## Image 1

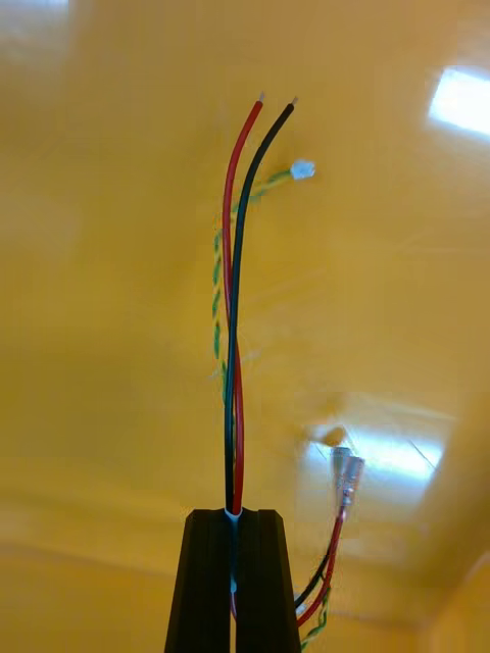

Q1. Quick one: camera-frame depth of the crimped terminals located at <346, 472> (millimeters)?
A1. 174

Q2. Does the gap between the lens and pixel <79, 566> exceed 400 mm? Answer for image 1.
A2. no

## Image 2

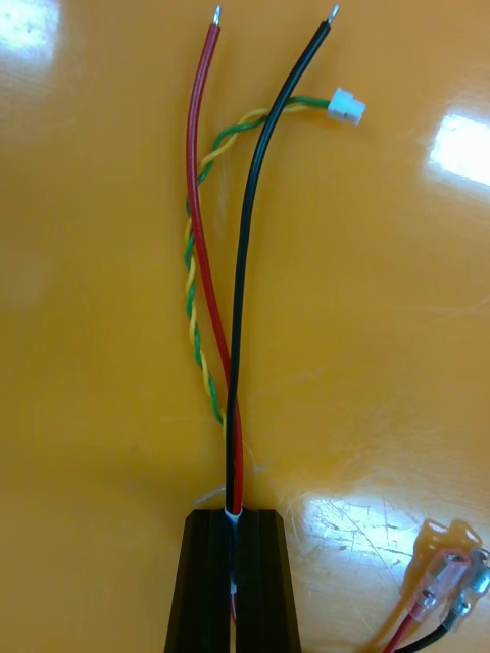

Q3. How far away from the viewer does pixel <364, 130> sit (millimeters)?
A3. 76

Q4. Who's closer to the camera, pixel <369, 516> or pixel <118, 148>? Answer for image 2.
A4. pixel <118, 148>

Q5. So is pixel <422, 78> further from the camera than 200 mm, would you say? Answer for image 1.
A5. no

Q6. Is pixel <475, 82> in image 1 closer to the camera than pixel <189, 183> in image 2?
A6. no

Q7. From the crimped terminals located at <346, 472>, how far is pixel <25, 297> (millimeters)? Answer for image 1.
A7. 147

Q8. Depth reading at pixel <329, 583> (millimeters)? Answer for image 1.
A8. 205

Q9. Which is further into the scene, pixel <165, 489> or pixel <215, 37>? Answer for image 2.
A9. pixel <165, 489>

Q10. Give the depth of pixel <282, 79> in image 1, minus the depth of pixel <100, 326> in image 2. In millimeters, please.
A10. 26

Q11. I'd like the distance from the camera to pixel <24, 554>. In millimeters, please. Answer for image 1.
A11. 199

